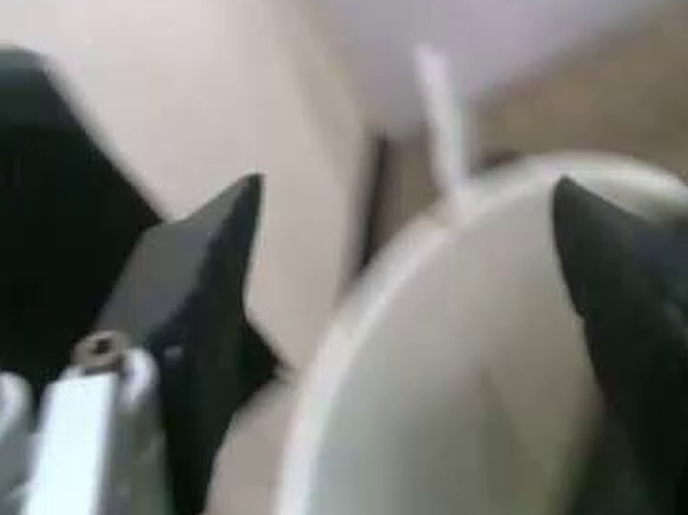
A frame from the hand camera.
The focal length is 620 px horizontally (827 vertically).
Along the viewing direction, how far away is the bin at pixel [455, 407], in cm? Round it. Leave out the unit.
42
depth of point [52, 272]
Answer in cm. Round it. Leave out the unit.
37
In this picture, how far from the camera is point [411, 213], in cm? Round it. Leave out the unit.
87
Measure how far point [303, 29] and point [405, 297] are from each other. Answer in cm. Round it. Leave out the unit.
48
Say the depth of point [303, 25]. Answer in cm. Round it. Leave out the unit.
80
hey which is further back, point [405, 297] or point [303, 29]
point [303, 29]
